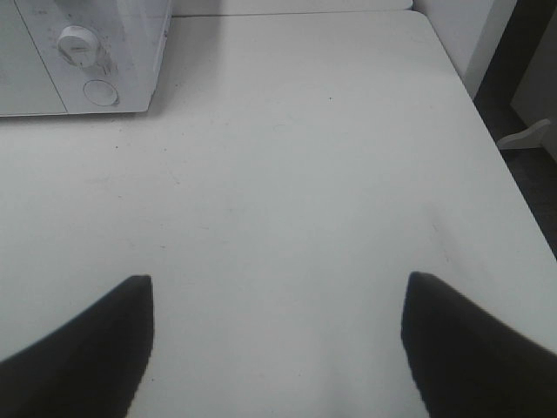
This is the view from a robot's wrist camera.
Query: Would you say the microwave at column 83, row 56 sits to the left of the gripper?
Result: Yes
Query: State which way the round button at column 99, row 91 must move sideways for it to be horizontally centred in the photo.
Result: right
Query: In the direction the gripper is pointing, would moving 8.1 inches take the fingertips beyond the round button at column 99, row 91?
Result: No
